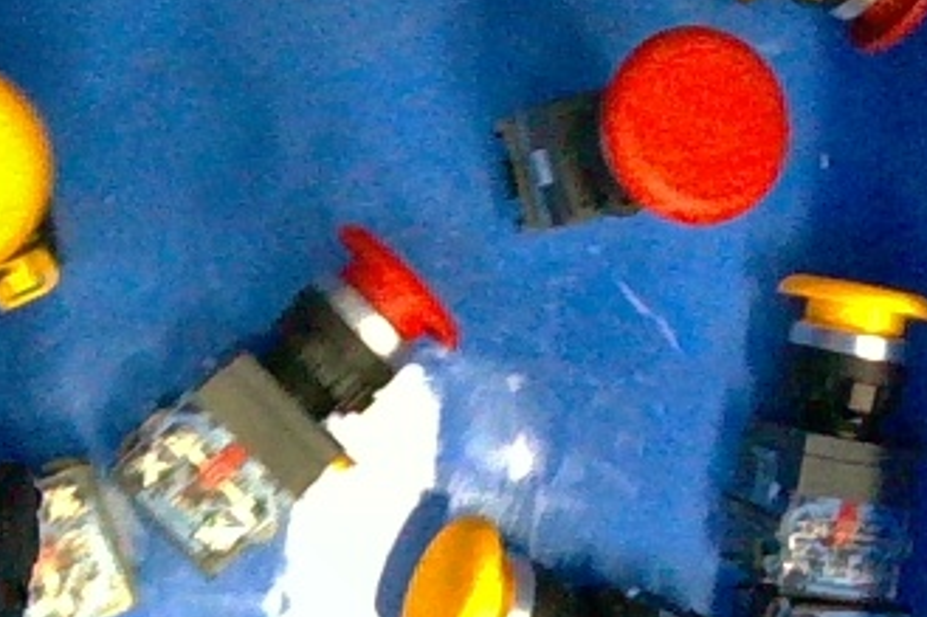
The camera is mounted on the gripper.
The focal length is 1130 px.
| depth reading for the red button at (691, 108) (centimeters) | 21.7 |
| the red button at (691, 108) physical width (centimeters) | 3.7 |
